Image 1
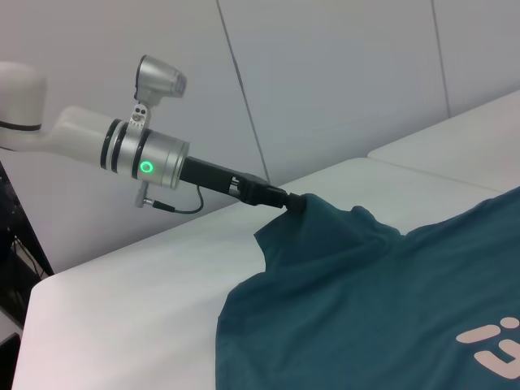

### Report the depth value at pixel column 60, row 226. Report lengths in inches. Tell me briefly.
32.3 inches.

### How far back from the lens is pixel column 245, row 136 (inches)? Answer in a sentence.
Pixel column 245, row 136 sits about 34.6 inches away.

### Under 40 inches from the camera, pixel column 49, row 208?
Yes

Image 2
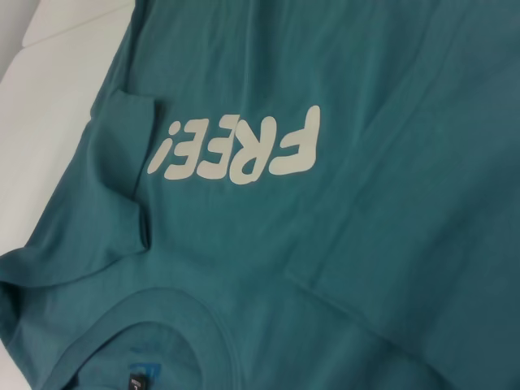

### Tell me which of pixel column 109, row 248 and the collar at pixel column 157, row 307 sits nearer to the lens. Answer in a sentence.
Pretty sure it's the collar at pixel column 157, row 307.

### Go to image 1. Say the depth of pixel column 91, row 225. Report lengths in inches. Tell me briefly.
Approximately 32.8 inches.

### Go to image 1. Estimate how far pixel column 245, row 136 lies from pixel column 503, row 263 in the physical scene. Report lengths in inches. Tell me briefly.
Just about 20.4 inches.

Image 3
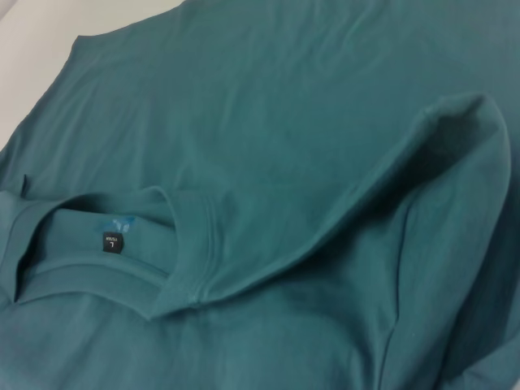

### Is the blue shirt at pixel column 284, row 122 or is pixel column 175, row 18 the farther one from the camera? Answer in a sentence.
My answer is pixel column 175, row 18.

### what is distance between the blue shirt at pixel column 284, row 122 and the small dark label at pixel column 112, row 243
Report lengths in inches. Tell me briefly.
~6.1 inches

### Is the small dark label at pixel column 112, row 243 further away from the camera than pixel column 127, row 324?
Yes

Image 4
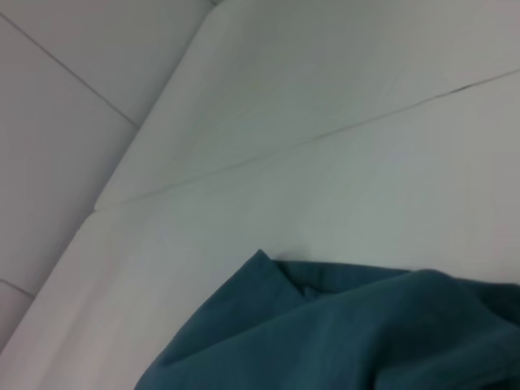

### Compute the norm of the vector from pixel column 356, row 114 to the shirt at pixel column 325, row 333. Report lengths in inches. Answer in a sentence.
The distance is about 10.8 inches.

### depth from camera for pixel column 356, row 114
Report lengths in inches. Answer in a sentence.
Its depth is about 19.0 inches.

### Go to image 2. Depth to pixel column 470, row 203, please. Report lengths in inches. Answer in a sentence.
The camera is 9.1 inches from pixel column 470, row 203.

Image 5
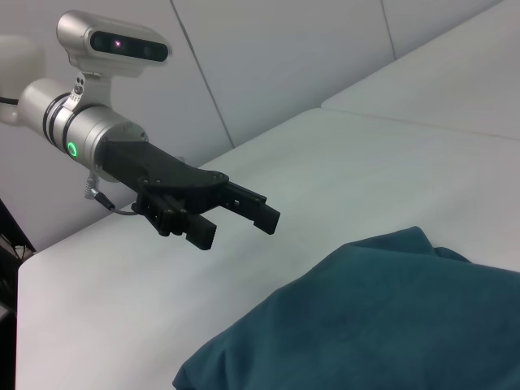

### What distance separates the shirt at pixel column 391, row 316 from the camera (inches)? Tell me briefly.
15.2 inches, roughly.

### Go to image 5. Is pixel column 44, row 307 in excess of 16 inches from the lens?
Yes

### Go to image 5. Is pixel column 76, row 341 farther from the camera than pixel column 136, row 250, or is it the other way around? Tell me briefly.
Farther: pixel column 136, row 250

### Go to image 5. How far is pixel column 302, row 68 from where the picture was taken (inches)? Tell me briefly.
38.3 inches.

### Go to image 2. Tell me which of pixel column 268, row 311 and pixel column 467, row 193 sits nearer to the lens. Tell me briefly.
Going with pixel column 467, row 193.

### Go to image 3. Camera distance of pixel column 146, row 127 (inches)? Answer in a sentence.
The camera is 17.8 inches from pixel column 146, row 127.

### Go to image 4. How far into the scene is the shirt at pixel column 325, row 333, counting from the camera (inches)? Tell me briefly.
Looks like 10.4 inches.

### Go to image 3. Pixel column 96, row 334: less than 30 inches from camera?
Yes

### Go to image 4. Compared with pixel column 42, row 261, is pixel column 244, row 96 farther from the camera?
No

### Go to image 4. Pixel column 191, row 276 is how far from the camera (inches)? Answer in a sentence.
It's about 20.3 inches away.

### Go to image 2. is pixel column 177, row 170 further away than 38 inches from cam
No

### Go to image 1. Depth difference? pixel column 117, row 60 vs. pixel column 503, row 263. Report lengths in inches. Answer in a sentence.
Pixel column 117, row 60 is farther by 12.4 inches.

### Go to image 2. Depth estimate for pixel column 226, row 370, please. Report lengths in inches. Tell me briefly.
Roughly 11.3 inches from the viewpoint.

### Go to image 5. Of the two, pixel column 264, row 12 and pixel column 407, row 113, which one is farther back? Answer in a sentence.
Pixel column 264, row 12 is further away.

